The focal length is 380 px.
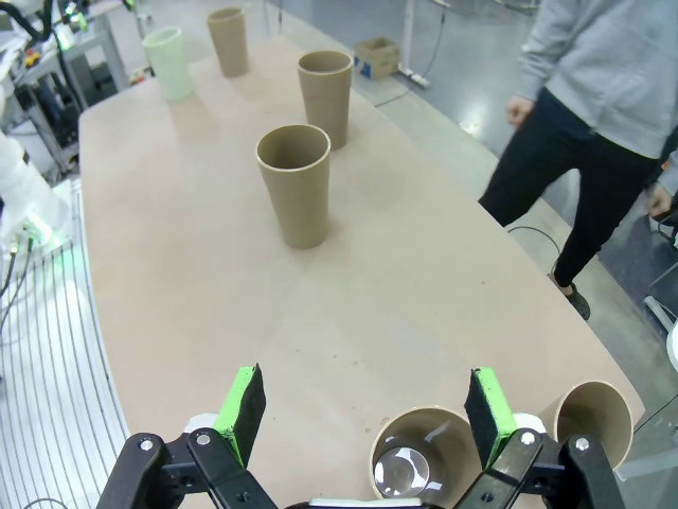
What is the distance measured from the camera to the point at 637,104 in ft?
1.746

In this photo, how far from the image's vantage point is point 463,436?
0.270 metres

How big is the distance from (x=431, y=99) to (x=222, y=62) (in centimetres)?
184.0

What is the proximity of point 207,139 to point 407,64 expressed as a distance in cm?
223.8

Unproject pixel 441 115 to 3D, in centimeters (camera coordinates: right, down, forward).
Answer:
(63.2, -95.3, 217.2)

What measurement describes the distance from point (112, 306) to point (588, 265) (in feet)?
6.128

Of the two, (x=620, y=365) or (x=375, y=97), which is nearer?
(x=620, y=365)

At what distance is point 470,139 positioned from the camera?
2.042m

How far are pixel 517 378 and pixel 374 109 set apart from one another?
56.4 cm

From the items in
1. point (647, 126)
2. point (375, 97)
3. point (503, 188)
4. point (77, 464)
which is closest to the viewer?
point (77, 464)

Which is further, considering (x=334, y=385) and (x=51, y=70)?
(x=51, y=70)

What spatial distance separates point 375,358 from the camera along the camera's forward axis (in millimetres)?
456

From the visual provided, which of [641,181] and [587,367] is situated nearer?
[587,367]

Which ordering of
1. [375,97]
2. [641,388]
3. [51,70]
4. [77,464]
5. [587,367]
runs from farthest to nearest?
[375,97] > [51,70] > [641,388] > [77,464] > [587,367]

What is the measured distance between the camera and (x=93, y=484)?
0.474 metres

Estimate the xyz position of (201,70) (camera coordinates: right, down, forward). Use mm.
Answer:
(-354, -514, 852)

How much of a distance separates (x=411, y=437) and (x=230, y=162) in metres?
0.541

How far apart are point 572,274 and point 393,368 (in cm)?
116.8

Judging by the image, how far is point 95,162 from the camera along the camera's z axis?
678 millimetres

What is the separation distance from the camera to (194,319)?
1.600 feet

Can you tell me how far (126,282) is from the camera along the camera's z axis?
0.521 meters

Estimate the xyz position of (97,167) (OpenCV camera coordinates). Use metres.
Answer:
(-0.504, -0.215, 0.671)

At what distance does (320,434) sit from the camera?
0.408 meters
